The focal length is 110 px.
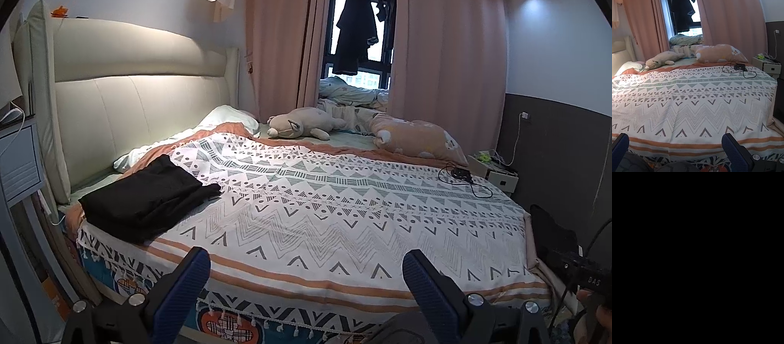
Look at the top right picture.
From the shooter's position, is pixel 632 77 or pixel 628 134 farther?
pixel 632 77

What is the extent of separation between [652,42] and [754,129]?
76.63 inches

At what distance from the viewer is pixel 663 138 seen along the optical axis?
37.4 centimetres

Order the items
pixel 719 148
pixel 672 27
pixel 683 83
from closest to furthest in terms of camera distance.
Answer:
pixel 719 148
pixel 683 83
pixel 672 27

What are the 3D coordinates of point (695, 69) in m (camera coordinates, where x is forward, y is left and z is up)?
(1.170, 0.024, 0.168)

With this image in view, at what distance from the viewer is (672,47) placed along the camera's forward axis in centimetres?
195.5

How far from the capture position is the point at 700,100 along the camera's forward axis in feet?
2.031

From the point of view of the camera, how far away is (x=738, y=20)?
1618mm

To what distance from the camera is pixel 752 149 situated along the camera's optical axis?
32.5cm

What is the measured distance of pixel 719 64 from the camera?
1.276 m

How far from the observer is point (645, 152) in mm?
353

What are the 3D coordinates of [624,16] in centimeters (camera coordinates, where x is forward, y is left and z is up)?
(159.2, 131.3, 146.2)

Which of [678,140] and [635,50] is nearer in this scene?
[678,140]

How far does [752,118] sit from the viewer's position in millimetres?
442

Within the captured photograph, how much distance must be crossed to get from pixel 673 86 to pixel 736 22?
1.603 m

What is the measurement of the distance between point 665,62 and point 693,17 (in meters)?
1.603

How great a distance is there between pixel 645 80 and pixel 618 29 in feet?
5.112

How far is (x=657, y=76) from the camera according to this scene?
111.5 centimetres

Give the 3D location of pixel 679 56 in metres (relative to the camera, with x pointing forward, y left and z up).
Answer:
(1.795, 0.289, 0.487)

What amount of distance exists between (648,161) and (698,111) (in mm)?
323

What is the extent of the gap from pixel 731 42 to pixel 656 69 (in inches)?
50.23

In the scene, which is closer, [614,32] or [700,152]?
[700,152]

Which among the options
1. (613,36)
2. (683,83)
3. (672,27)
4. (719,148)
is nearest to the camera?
(719,148)
